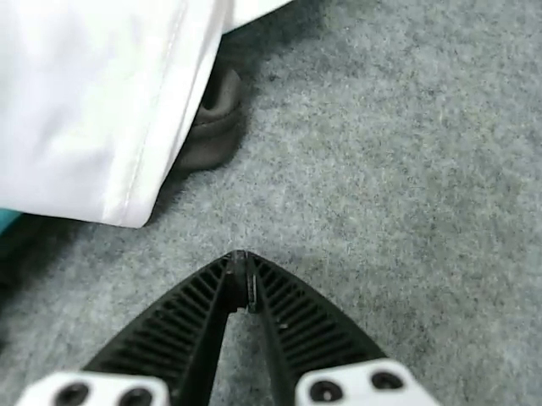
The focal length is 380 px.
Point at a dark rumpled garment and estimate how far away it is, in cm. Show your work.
Pixel: (212, 127)
Endpoints: (199, 170), (238, 75)
Size in pixels = √((238 − 199)² + (170 − 75)²) = 103 px
Physical size ≈ 4.1 cm
Distance from the camera = focal length × physical size ÷ size in pixels = 380 × 4.1 ÷ 103 = 15.1 cm
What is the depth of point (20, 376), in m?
0.137
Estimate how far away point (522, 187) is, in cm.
15.9
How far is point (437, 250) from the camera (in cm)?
15.1
